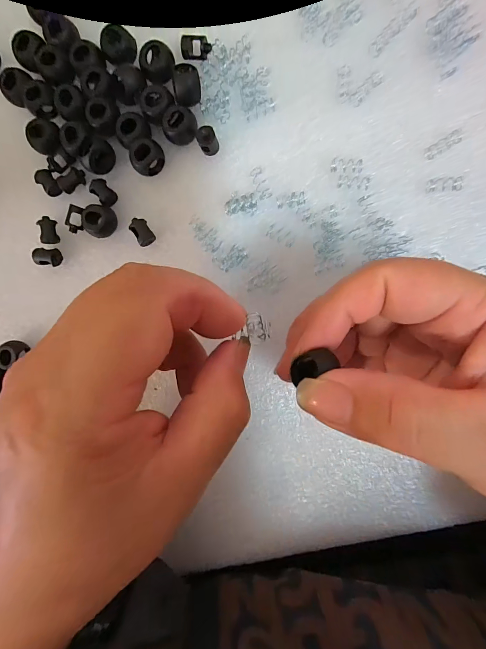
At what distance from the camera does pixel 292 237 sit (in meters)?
0.17

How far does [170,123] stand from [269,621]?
0.25 m

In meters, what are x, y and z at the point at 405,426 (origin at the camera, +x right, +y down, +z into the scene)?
(0.046, 0.029, 0.092)

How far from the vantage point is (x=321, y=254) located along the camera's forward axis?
0.17m

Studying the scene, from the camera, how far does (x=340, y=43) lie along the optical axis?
0.528 feet

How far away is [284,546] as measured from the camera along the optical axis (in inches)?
7.34

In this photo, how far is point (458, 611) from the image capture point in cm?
14.0

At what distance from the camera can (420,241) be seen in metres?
0.17

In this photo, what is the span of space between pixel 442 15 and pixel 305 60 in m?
0.07

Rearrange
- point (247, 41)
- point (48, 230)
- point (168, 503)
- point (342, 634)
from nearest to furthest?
point (168, 503), point (342, 634), point (247, 41), point (48, 230)

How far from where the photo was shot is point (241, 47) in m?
0.17

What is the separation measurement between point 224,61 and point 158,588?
0.26m

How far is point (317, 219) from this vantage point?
0.17 metres

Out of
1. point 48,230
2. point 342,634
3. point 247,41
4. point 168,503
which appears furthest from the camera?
point 48,230

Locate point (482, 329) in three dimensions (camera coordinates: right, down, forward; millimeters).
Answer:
(73, 1, 100)

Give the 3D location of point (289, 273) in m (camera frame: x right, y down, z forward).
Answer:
(0.025, -0.027, 0.172)

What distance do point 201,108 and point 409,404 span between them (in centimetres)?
17.1

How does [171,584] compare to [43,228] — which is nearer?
[171,584]

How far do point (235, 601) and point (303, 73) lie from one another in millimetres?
272

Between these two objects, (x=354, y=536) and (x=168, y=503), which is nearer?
(x=168, y=503)

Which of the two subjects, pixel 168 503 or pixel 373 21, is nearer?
pixel 168 503

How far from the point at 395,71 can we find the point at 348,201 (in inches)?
2.51

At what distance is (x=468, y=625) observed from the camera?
13.4 cm
